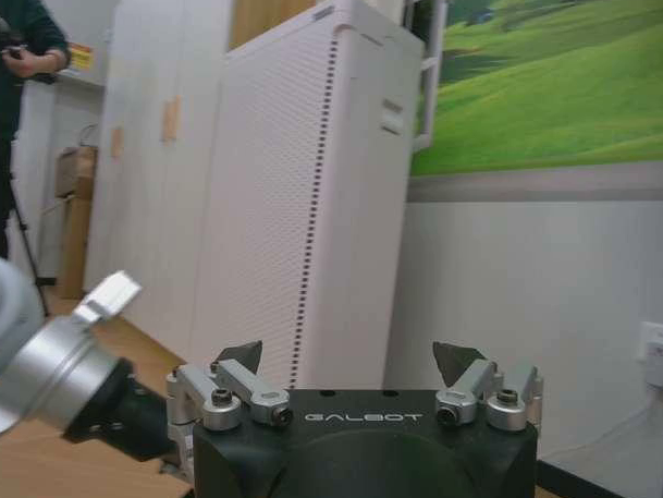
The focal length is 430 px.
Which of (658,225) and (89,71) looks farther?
(89,71)

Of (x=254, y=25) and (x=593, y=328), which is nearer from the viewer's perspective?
(x=593, y=328)

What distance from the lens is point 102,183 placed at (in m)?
2.393

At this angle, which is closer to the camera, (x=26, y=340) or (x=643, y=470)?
(x=26, y=340)

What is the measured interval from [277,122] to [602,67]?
2.541 ft

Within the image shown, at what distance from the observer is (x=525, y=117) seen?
1.119 m

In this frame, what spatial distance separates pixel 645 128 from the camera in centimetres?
91.8

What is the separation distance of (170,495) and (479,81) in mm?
1284

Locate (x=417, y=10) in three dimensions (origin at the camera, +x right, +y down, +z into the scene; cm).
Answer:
(28.9, -80.1, 143.1)

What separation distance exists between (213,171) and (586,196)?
3.304 feet

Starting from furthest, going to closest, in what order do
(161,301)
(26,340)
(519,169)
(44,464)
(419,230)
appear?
(161,301) → (419,230) → (519,169) → (44,464) → (26,340)

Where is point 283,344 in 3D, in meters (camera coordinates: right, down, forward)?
(-0.107, 0.215, 0.951)

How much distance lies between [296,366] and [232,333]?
27.5 centimetres

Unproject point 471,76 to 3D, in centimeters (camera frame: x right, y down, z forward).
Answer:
(41.2, -50.5, 125.0)

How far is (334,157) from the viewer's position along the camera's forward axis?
3.010 ft

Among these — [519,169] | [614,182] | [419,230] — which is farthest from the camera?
[419,230]

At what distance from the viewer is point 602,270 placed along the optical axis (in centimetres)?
95.4

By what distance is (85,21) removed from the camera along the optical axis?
274.9 centimetres

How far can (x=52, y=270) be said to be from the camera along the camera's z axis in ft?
9.315

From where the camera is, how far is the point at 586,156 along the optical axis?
1.001 metres

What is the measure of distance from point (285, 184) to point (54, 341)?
740mm

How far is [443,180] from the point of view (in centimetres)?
129.3

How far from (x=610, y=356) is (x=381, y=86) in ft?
2.595
